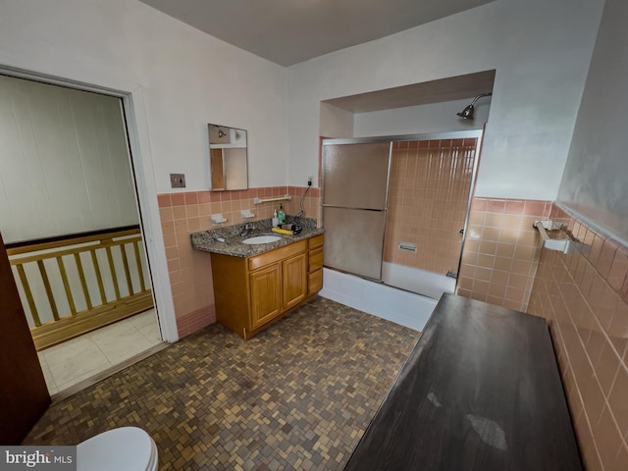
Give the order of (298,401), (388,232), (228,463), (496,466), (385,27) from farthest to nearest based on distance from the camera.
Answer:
(388,232) → (385,27) → (298,401) → (228,463) → (496,466)

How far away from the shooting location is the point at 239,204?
254cm

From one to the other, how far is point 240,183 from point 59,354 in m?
2.06

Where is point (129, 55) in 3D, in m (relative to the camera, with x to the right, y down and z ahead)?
(-1.22, -1.19, 1.68)

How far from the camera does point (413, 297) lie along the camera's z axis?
241 centimetres

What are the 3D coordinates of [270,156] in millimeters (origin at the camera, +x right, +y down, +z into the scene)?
(-477, -863, 2773)

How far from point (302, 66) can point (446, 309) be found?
2641 mm

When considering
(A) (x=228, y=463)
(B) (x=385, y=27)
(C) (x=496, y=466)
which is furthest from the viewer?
(B) (x=385, y=27)

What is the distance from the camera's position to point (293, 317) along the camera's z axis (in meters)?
2.61

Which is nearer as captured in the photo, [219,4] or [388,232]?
[219,4]

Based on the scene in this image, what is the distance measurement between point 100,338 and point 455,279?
3295 millimetres

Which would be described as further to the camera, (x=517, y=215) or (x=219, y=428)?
(x=517, y=215)

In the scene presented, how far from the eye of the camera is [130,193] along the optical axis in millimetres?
2641

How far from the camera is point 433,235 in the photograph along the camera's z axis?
2.92m

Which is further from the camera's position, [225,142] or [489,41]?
[225,142]

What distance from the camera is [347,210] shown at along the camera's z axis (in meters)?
2.70

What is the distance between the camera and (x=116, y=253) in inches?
103

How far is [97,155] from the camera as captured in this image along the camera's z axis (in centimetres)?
242

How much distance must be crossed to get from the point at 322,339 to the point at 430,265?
156 cm

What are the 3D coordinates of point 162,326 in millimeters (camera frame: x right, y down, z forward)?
(-1299, 778, 2176)

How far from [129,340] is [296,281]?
5.18ft

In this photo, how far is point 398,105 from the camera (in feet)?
9.03

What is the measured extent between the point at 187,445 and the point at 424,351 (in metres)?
1.37
